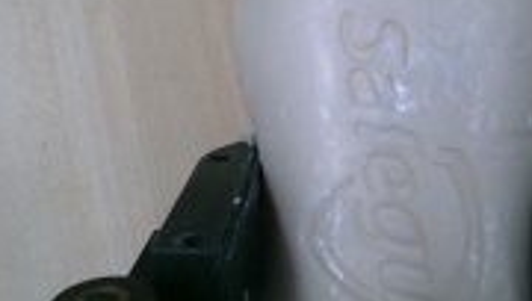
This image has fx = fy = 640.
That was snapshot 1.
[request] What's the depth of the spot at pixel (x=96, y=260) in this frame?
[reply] Around 7 inches.
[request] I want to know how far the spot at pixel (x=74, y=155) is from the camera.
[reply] Around 7 inches.
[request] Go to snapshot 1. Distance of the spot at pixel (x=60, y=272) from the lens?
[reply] Around 7 inches.
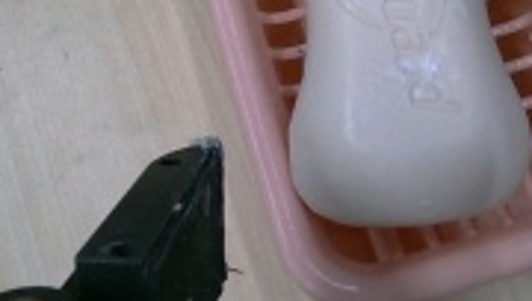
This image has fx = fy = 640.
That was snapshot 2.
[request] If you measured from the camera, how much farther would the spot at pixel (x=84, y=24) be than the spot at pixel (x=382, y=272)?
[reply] Around 2 inches.
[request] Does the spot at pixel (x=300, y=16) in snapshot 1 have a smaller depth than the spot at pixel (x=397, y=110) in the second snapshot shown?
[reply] Yes.
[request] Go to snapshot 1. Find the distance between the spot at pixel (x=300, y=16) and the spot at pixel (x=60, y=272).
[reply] Around 5 inches.
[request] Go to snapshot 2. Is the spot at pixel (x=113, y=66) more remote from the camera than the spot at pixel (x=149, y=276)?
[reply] Yes.
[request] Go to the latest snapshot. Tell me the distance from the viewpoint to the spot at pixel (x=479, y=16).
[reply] Around 5 inches.
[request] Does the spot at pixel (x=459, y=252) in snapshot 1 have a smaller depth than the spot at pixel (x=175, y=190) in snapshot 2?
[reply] Yes.
